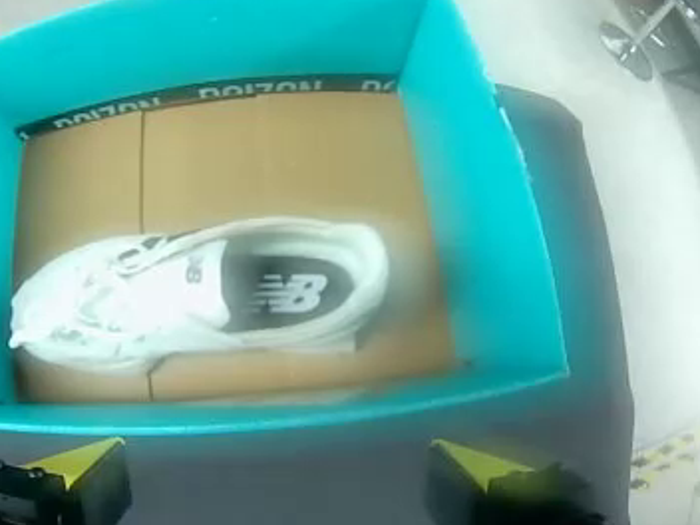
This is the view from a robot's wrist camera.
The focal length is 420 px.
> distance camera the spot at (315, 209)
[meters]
0.353
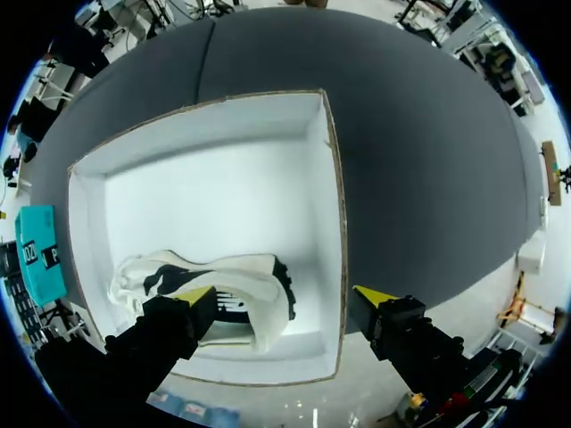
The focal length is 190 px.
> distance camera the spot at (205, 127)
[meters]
0.174
